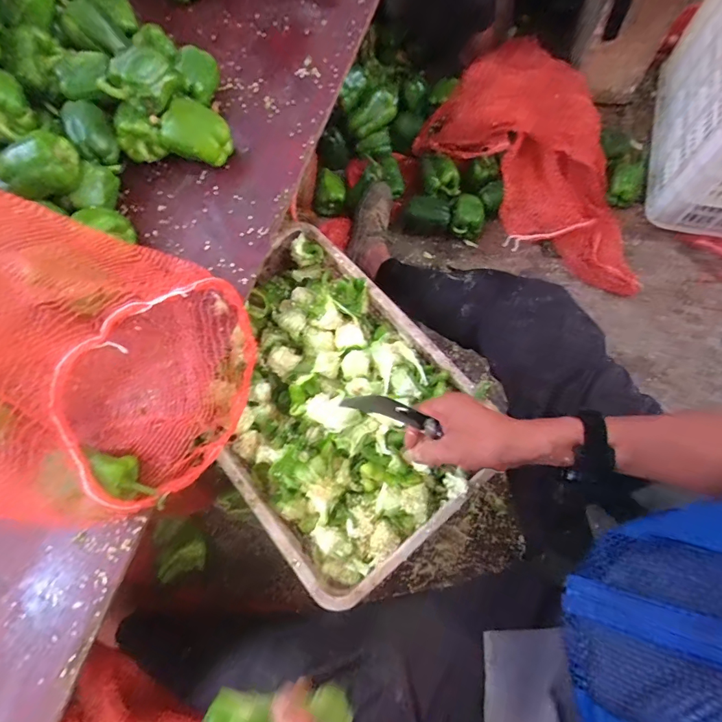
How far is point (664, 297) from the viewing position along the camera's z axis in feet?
2.94

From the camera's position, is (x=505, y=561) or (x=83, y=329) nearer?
(x=83, y=329)

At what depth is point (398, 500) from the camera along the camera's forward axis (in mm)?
578

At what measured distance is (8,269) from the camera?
0.56m

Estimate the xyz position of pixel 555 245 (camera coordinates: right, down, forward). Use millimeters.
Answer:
(436, -259, 937)

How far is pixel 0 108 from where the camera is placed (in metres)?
0.59

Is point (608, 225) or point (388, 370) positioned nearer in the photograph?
point (388, 370)

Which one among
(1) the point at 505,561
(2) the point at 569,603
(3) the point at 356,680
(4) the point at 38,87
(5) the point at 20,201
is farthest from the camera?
(1) the point at 505,561

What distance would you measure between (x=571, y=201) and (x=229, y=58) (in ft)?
2.47

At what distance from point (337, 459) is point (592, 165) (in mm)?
846

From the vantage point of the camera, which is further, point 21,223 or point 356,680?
point 21,223

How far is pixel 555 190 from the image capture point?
94.4 cm

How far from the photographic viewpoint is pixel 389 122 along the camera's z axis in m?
1.02

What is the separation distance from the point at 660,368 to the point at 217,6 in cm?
114.9

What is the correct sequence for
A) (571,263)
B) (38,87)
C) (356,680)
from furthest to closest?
(571,263) → (38,87) → (356,680)

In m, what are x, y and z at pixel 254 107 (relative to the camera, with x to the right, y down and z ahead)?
(-0.187, -0.443, 0.730)

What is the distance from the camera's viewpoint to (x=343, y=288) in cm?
67.9

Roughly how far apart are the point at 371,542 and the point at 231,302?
387 millimetres

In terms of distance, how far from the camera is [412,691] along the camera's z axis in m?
0.48

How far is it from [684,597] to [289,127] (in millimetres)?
787

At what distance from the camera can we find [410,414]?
1.649 ft

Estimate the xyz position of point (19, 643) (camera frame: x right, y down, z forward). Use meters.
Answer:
(-0.412, 0.342, 0.504)

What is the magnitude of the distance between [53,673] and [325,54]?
3.235 feet
